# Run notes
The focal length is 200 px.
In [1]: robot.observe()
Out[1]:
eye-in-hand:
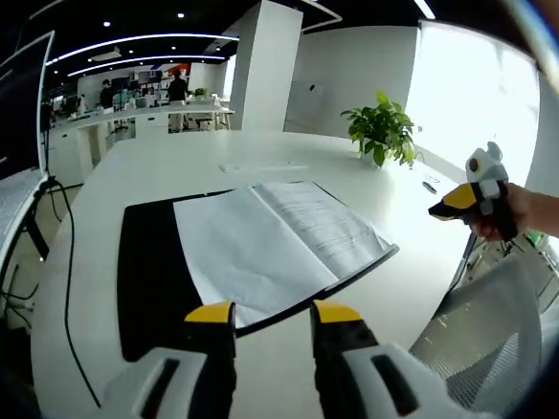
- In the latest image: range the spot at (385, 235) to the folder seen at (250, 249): 29.2 cm
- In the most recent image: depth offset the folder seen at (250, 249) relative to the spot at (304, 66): -277.2 cm
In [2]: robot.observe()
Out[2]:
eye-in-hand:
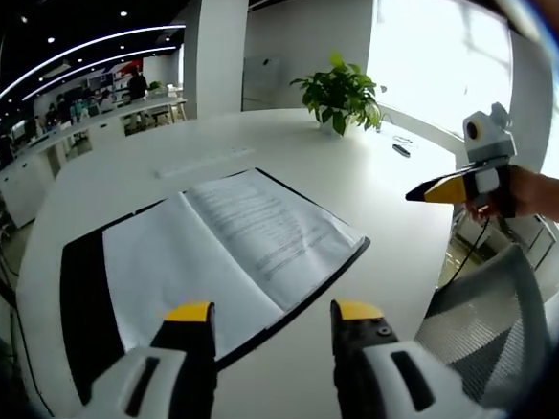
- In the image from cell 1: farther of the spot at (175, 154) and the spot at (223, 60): the spot at (223, 60)
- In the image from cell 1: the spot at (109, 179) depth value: 42.3 cm
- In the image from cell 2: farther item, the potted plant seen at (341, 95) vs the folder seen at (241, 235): the potted plant
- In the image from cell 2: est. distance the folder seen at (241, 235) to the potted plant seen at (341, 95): 69.9 cm
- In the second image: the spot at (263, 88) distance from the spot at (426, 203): 328.4 cm
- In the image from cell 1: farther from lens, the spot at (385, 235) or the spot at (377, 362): the spot at (385, 235)
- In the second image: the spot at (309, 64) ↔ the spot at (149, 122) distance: 338.2 cm
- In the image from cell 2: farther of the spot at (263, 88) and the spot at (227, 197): the spot at (263, 88)
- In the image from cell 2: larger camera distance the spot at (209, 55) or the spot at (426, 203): the spot at (209, 55)
